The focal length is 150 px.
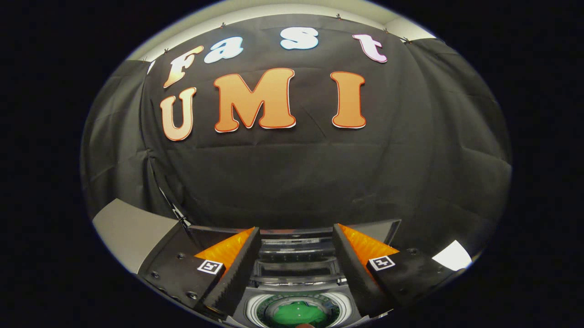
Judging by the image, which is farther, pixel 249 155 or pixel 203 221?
pixel 203 221

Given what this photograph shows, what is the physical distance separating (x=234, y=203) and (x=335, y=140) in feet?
2.230

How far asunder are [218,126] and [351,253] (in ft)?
2.470

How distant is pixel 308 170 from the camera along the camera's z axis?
2.380 ft

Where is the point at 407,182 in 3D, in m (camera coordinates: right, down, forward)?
(0.684, 0.114, 0.708)

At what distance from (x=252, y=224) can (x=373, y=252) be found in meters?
0.903

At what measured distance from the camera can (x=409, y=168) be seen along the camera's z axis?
684 millimetres

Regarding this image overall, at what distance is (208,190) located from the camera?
75.5cm

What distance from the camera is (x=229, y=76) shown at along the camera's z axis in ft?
1.765

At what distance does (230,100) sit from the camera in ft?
1.925

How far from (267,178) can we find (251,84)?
1.798 ft

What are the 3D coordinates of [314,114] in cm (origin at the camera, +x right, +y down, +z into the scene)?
(8.5, -27.8, 63.3)

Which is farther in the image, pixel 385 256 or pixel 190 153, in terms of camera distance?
pixel 190 153

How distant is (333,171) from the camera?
2.397 ft

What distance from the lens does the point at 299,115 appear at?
2.082 ft

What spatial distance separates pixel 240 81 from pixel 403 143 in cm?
93.8

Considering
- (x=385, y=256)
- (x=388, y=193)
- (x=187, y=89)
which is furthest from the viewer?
(x=388, y=193)

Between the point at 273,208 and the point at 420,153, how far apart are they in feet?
3.165

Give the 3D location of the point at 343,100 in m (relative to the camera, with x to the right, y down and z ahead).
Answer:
(0.226, -0.361, 0.610)

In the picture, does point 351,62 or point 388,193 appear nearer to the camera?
point 351,62

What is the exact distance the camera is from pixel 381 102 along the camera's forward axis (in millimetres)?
604

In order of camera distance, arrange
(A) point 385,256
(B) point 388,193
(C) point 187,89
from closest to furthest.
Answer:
(A) point 385,256
(C) point 187,89
(B) point 388,193

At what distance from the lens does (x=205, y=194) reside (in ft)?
2.518
